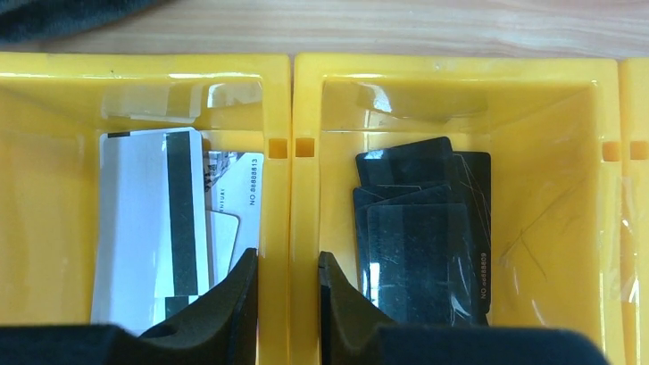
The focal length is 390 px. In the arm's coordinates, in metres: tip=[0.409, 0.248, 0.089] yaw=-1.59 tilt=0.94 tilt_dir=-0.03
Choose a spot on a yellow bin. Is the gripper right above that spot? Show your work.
Yellow bin: at (37, 103)
Where the gripper would land: (293, 262)
Offset right in the image ≈ -0.106 m
Offset up in the image ≈ 0.065 m
Image right, in the arm's axes = (cos(yaw), sin(yaw)) = (cos(-1.59), sin(-1.59)) = (-0.019, -1.000)
Image up, in the arm's axes = (-sin(yaw), cos(yaw)) = (1.000, -0.019)
Move = offset right × image right + offset up × image up = -0.106 × (-0.019, -1.000) + 0.065 × (1.000, -0.019) = (0.067, 0.105) m
New position = tip + move = (0.409, 0.248) + (0.067, 0.105) = (0.476, 0.353) m
Length of the move = √(0.067² + 0.105²) = 0.125 m
Lined up (within 0.02 m)? 0.125 ≥ 0.02, so no
